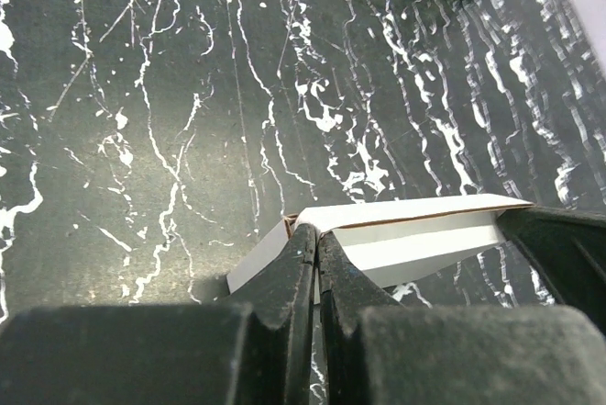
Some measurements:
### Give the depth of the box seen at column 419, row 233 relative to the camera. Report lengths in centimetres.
Close to 18 cm.

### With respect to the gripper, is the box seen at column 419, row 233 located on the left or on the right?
Right, no doubt.

